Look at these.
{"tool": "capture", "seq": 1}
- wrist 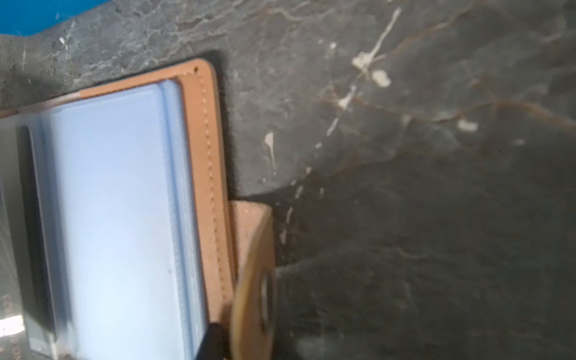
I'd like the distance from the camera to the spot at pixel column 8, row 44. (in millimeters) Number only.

115

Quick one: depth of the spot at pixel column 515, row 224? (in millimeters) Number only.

77

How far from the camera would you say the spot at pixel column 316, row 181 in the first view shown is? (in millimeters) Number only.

87

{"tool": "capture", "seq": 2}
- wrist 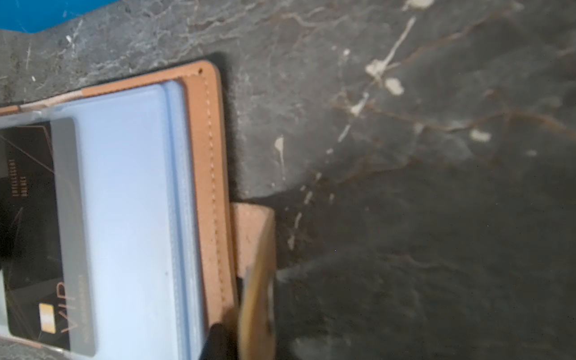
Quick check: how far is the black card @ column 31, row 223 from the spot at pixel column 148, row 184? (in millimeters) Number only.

64

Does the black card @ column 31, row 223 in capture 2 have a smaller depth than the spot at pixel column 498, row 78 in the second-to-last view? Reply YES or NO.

NO

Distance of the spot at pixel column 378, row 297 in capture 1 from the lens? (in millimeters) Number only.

86

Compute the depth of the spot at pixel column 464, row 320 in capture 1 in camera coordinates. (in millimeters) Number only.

82

